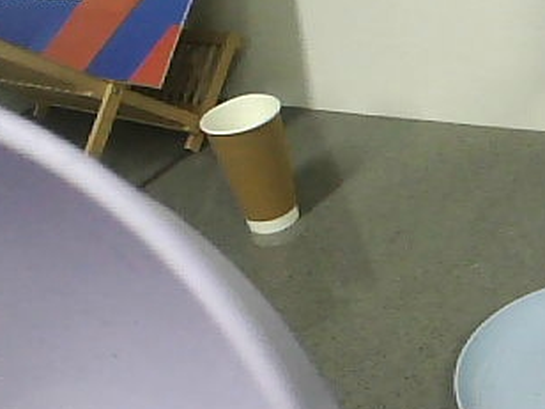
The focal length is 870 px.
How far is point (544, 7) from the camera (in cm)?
94.8
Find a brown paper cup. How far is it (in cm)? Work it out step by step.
Position in the image: (243, 128)
Edge pixels: (232, 100), (292, 222)
Apparent size = √((292 − 232)² + (222 − 100)²) = 136 px
Actual size ≈ 14.8 cm
Depth = focal length × actual size ÷ apparent size = 870 × 14.8 ÷ 136 = 94.7 cm
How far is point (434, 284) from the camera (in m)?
0.83
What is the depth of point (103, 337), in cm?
14.9
